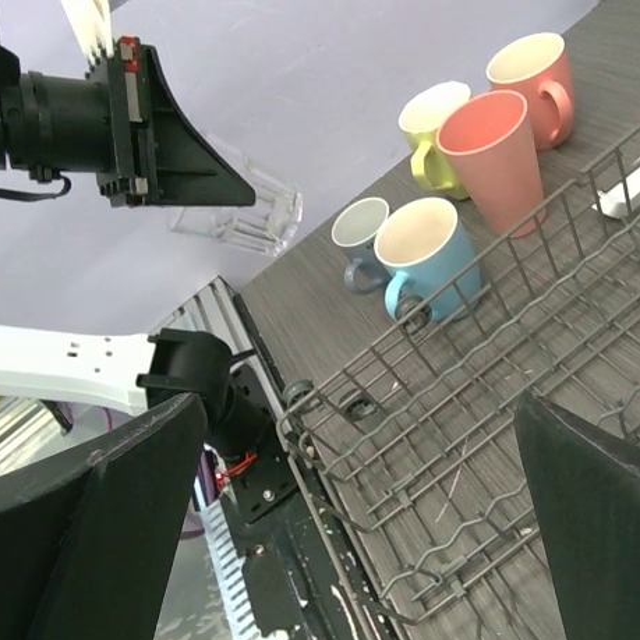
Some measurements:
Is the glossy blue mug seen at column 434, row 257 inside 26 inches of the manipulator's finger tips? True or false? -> True
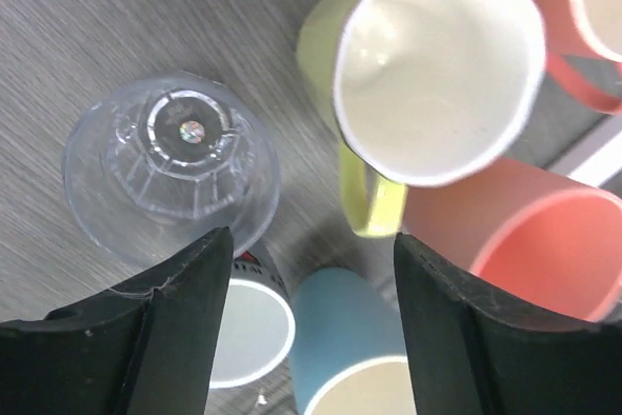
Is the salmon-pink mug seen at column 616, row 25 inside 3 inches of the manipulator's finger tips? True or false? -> False
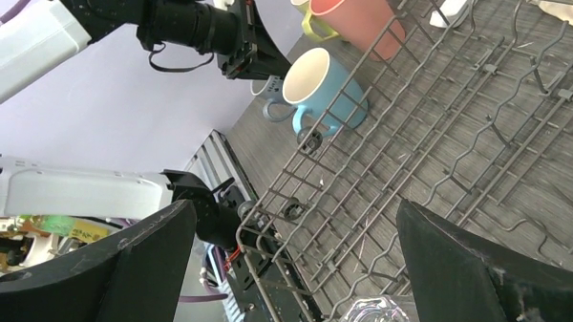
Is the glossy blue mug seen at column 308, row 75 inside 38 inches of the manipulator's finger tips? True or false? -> True
